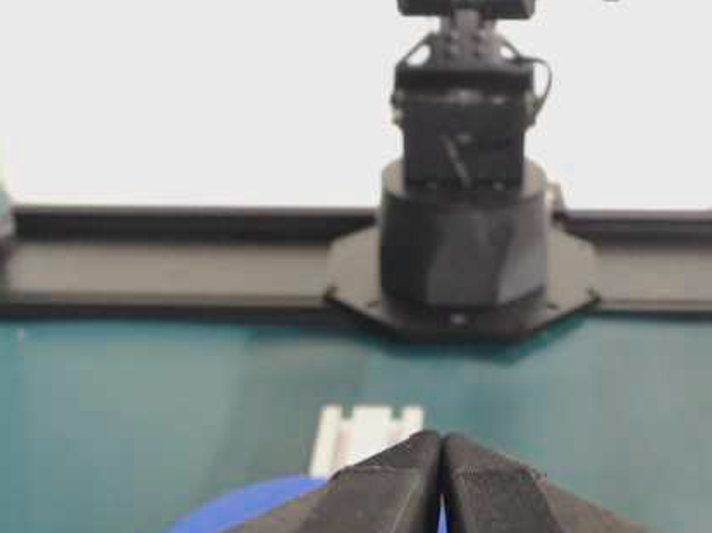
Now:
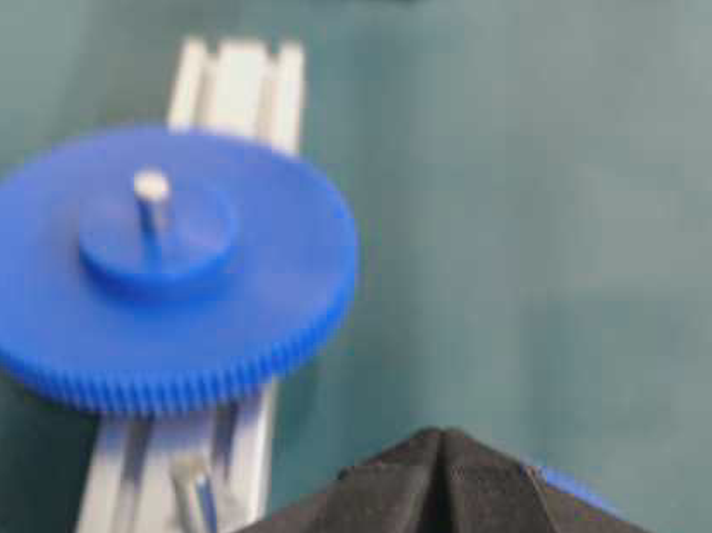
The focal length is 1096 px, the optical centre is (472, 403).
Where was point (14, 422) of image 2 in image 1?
out of view
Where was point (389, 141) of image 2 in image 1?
hidden
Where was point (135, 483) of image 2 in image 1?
out of view
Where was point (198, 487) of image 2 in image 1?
out of view
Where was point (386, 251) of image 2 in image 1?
out of view
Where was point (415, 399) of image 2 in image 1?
out of view
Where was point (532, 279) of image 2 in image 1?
out of view
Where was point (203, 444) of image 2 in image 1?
out of view
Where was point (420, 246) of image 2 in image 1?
out of view
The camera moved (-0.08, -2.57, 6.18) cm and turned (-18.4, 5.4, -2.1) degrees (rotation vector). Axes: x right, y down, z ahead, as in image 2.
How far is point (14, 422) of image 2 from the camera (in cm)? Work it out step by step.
Match in image 1: out of view, so can't triangulate
Estimated depth ≈ 42.5 cm
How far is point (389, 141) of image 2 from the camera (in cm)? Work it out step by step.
Match in image 1: hidden, so can't triangulate
Estimated depth ≈ 56.8 cm
